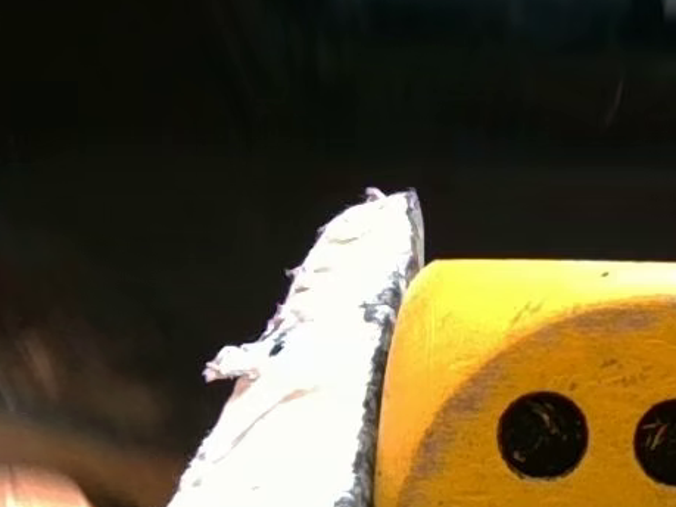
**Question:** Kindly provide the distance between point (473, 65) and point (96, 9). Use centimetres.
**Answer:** 12.7 cm.

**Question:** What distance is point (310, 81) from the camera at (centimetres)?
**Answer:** 31.5 cm.

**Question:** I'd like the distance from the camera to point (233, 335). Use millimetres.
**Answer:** 282 mm.

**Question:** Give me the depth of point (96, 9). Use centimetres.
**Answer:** 34.0 cm.

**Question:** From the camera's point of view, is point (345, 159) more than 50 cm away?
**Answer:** No.

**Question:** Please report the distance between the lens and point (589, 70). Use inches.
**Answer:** 11.8 in.

